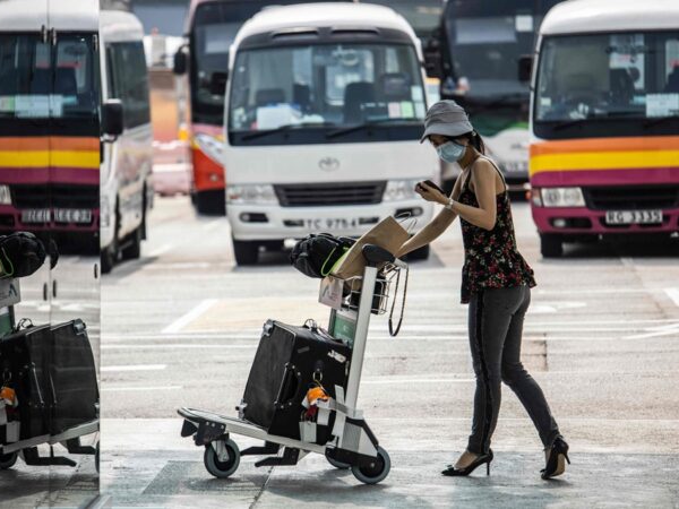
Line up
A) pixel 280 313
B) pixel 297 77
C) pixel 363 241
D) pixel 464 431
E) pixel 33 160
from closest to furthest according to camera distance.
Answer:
pixel 33 160
pixel 363 241
pixel 464 431
pixel 280 313
pixel 297 77

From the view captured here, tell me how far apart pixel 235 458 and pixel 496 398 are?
1.22m

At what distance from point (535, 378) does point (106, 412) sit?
3415 mm

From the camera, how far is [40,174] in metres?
12.6

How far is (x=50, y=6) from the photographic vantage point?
12.8 meters

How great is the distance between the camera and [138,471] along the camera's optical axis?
647 inches

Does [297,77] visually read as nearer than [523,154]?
Yes

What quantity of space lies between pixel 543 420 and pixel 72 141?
11.2 ft

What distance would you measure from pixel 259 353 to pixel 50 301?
11.3ft

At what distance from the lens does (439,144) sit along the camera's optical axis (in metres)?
16.0

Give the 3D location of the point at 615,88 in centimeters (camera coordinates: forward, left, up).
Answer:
(3963, -307, 185)

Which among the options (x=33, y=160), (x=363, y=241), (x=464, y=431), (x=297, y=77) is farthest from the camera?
(x=297, y=77)

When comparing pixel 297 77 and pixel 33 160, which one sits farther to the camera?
pixel 297 77

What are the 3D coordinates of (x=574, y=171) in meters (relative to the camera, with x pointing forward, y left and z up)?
(38.75, -2.56, 0.91)

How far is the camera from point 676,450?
17.2 metres

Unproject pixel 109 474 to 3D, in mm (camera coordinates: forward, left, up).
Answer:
(16223, 1051, -1005)

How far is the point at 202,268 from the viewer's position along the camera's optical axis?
133ft

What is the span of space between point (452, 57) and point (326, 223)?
1801 cm

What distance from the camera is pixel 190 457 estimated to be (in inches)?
675

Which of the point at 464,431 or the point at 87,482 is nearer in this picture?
the point at 87,482

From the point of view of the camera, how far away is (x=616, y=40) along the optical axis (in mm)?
39944

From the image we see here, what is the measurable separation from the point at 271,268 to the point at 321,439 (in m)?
23.9

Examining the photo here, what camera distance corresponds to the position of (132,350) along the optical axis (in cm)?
2658
